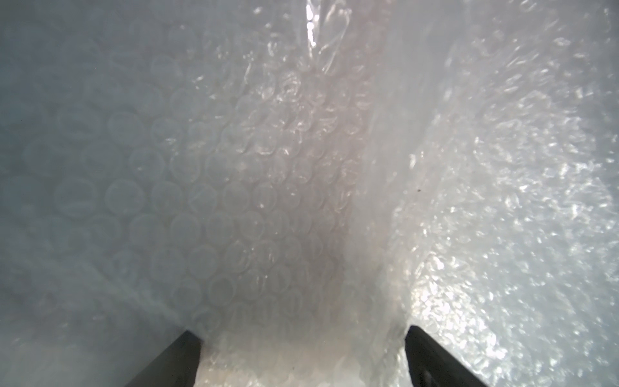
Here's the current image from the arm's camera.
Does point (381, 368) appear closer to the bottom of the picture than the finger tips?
Yes.
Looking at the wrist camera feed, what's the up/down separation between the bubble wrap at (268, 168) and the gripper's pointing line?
Target offset 61 mm up.
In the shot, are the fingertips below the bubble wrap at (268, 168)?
Yes.
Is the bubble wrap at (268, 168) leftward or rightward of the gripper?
I'd say left.
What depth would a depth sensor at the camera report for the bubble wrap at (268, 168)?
The camera is 86 mm from the bubble wrap at (268, 168).
